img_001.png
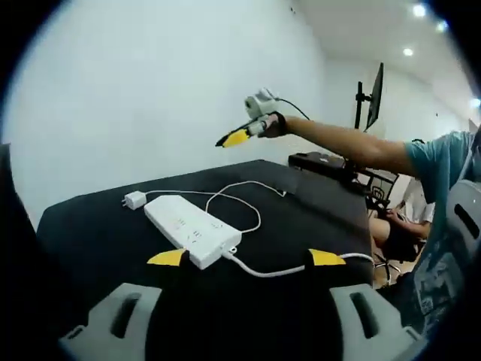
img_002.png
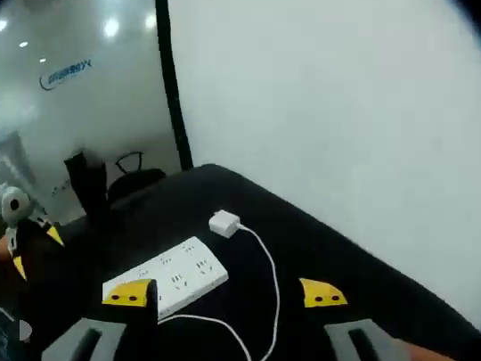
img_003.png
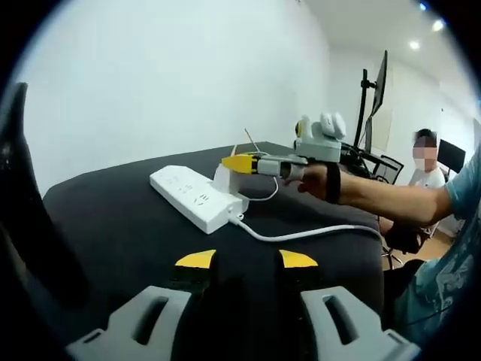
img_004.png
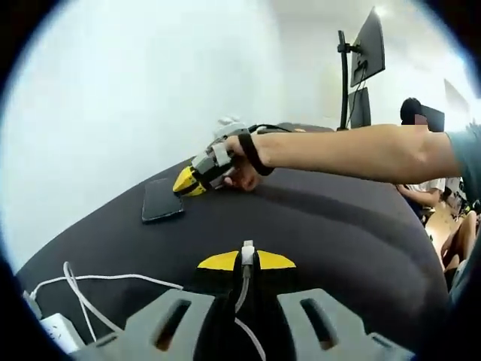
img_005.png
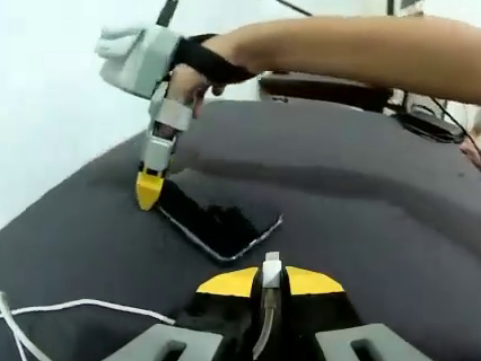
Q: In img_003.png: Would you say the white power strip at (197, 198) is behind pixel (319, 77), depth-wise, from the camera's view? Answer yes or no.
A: no
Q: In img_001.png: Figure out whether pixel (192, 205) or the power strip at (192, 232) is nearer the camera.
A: the power strip at (192, 232)
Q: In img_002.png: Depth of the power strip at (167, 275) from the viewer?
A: 23.7 cm
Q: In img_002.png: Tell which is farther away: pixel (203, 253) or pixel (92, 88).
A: pixel (92, 88)
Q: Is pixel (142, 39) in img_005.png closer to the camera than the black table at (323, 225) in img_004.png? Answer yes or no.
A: yes
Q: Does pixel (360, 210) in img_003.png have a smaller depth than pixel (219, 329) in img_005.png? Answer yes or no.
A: no
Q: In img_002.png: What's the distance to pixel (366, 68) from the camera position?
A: 19.0 cm
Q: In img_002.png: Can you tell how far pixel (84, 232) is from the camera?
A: 37.4 cm
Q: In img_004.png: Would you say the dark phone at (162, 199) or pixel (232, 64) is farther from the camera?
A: pixel (232, 64)
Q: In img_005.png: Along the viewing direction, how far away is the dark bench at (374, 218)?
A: 22.3 cm
